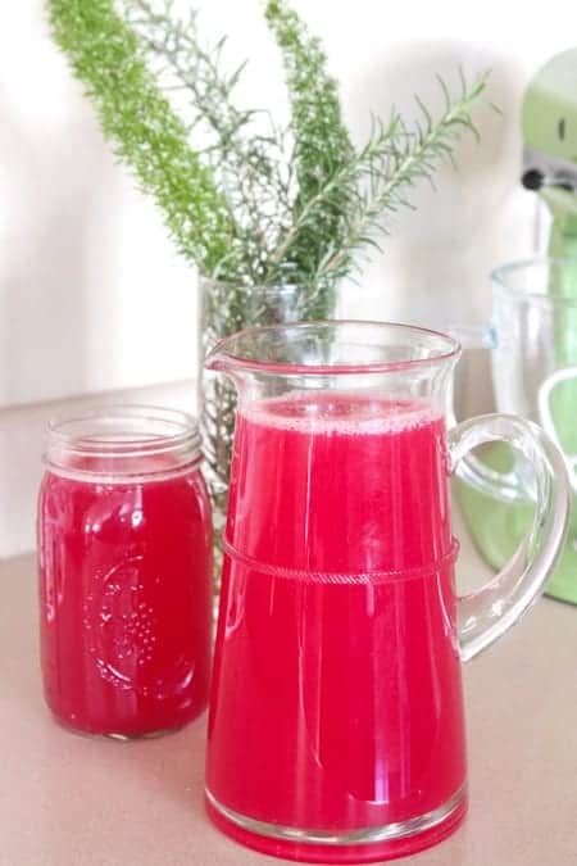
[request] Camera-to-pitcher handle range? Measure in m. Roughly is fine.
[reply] Somewhere near 1.04 meters.
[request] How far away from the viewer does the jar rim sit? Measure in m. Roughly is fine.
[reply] The jar rim sits about 1.17 meters away.
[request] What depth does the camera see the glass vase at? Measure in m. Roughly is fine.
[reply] The camera is 1.20 meters from the glass vase.
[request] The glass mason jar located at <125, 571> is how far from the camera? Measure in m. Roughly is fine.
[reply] I'd estimate 1.09 meters.
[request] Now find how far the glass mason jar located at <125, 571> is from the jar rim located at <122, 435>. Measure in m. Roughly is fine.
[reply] My estimate is 0.11 meters.
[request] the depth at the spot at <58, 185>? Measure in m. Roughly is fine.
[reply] It's 1.33 meters away.
